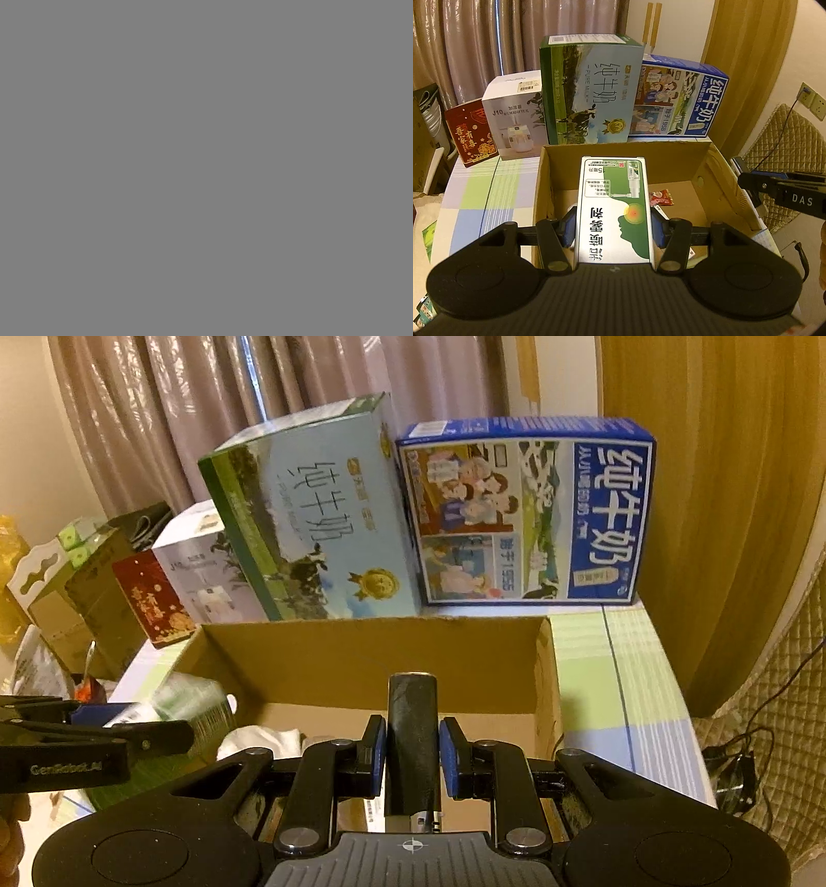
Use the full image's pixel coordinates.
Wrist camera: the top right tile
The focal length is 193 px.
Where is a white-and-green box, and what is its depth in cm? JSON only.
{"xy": [614, 209], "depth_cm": 13.7}
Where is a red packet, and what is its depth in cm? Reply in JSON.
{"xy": [661, 197], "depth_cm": 40.8}
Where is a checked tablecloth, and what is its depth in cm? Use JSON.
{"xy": [490, 186], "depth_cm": 38.8}
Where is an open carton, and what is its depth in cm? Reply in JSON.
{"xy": [718, 165], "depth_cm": 34.9}
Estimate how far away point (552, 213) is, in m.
0.313
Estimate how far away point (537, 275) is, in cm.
5.2
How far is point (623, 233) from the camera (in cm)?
12.6
